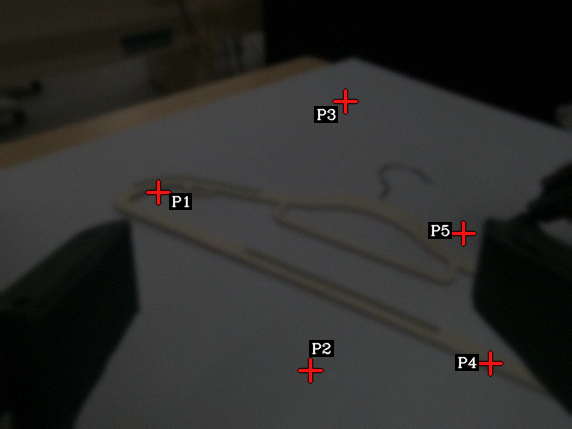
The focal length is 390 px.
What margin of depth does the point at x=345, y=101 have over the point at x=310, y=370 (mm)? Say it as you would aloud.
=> three hundred eight millimetres
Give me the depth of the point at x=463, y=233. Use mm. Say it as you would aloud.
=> three hundred forty-six millimetres
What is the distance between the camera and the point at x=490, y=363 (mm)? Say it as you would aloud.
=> two hundred forty-eight millimetres
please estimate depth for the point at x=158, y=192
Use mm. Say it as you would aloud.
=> three hundred sixty-one millimetres
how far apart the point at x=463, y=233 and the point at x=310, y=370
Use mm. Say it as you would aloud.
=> one hundred ninety-five millimetres
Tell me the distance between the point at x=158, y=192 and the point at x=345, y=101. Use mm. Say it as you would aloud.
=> three hundred six millimetres
